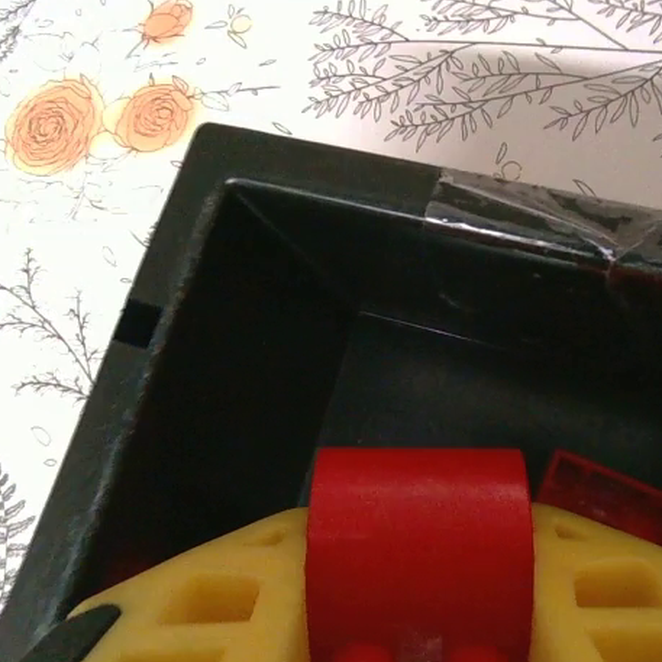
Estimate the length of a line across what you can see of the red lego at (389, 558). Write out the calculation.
Physical size ≈ 2.8 cm
Opposite edges: (306, 558), (533, 558)
Apparent size = 533 - 306 = 227 px
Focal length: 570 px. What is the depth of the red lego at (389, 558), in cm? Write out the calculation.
Depth = focal length · physical size / apparent size = 570 · 2.8 / 227 = 7.0 cm
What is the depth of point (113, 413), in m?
0.08
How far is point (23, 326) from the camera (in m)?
0.18
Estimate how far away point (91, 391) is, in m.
0.09
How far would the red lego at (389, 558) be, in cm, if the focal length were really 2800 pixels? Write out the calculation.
Depth = focal length · physical size / apparent size = 2800 · 2.8 / 227 = 34.5 cm
